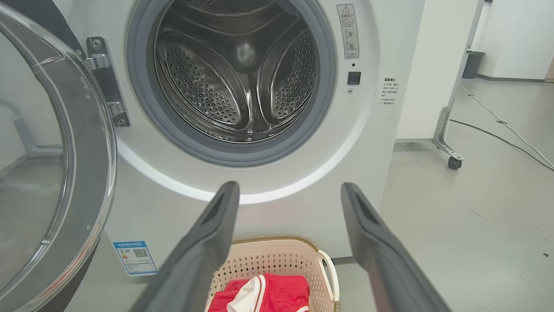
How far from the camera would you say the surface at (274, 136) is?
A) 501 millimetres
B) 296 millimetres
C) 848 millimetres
A
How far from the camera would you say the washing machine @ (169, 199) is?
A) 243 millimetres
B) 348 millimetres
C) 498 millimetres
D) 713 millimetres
C
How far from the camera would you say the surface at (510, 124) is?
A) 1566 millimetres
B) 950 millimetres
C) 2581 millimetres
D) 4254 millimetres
A
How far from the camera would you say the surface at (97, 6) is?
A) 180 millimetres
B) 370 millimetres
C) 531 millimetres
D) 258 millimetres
B
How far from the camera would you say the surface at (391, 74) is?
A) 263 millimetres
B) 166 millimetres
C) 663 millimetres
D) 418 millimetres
D
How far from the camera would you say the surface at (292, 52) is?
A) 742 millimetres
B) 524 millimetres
A
